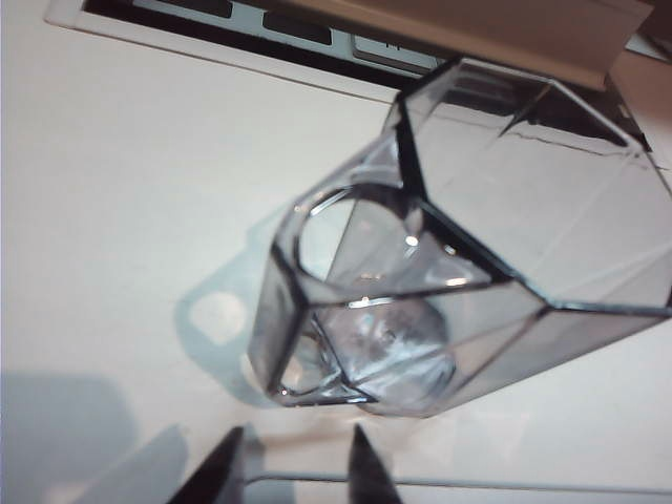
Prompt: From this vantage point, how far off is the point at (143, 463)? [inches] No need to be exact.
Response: About 6 in from the camera.

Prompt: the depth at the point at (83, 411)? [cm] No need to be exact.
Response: The camera is 15 cm from the point at (83, 411).

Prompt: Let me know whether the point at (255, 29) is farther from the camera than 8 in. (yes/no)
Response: Yes

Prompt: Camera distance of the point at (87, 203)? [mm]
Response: Roughly 185 mm.

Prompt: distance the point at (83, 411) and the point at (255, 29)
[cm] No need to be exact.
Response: Around 23 cm.

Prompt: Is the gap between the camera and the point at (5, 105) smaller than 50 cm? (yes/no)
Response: Yes

